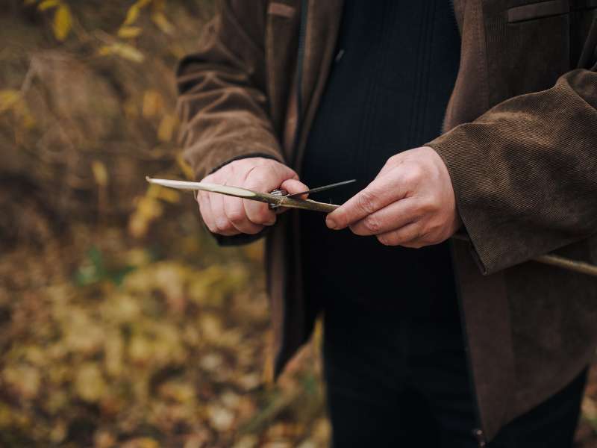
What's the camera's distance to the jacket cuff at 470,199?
About 687 millimeters.
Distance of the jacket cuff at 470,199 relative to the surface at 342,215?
About 126 millimeters.
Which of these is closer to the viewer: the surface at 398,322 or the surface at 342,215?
The surface at 342,215.
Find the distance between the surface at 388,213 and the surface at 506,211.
About 127 millimeters.
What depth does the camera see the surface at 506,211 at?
About 707 millimeters.
